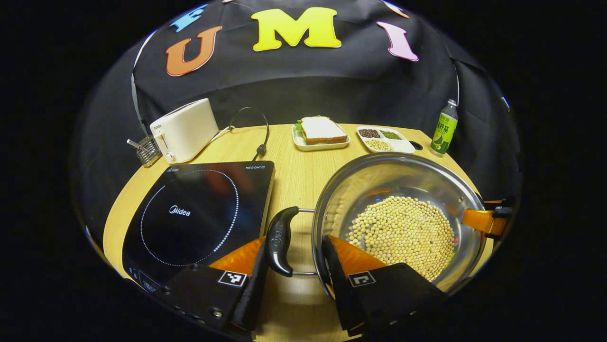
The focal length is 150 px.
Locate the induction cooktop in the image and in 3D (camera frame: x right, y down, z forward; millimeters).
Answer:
[199,215], at (-135, 63, 159)

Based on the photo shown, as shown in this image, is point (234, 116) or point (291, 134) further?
point (234, 116)

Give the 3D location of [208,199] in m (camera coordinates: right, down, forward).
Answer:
(-0.132, 0.042, 0.182)

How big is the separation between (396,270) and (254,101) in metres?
0.642

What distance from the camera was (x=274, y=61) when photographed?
408 mm

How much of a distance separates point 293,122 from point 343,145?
312 mm

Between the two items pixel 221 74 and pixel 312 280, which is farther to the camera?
pixel 221 74

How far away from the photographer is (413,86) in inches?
17.15

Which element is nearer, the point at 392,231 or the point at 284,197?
the point at 392,231

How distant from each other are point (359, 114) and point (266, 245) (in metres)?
0.626

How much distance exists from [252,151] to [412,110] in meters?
0.702

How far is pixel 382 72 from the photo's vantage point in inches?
16.50

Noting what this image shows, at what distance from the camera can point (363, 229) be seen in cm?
17.8

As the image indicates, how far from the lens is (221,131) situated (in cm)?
50.6

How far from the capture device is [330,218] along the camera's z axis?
0.161 meters

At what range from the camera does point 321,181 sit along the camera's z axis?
276 mm

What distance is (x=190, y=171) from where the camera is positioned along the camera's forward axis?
0.764 ft

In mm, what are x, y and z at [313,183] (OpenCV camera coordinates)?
(20, 20, 272)
